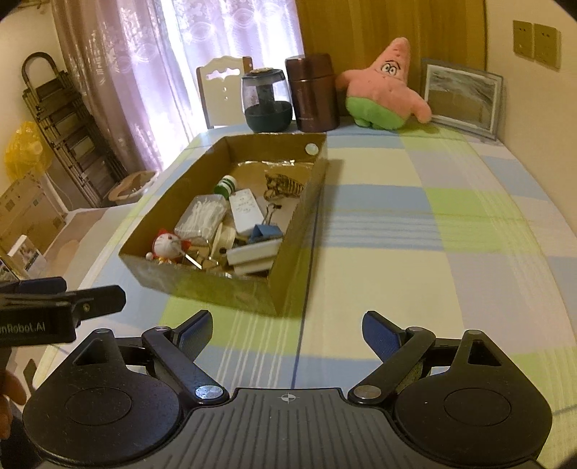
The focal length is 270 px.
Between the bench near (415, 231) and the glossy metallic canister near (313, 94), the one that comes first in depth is the bench.
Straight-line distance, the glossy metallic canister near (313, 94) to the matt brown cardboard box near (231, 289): 0.50 meters.
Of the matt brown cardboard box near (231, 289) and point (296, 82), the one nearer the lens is the matt brown cardboard box near (231, 289).
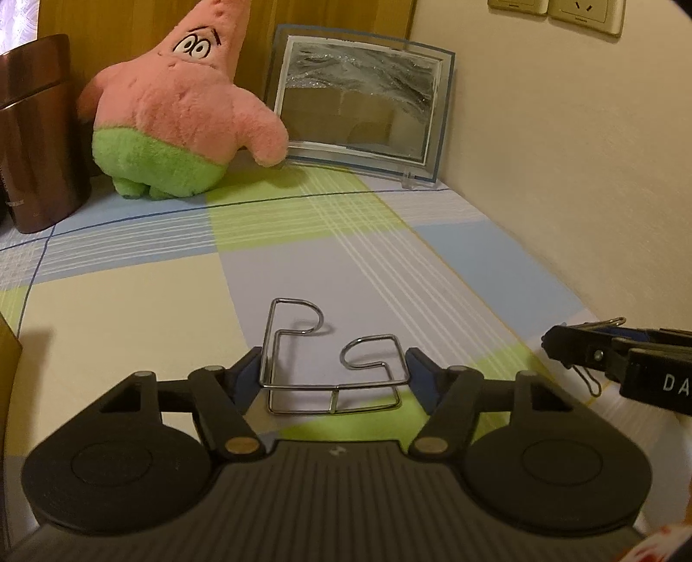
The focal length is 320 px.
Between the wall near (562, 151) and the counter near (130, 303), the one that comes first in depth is the counter.
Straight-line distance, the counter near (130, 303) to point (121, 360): 0.05 meters.
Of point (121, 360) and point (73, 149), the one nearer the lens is point (121, 360).
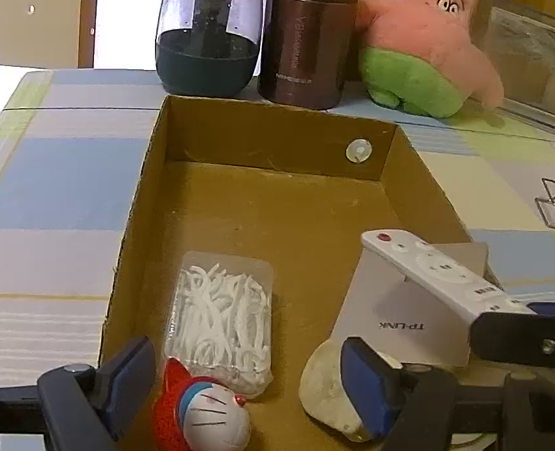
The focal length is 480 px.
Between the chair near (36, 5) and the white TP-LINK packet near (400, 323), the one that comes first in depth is the white TP-LINK packet.
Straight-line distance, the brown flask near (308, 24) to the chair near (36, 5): 0.86 meters.
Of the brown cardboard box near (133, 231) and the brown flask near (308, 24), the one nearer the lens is the brown cardboard box.
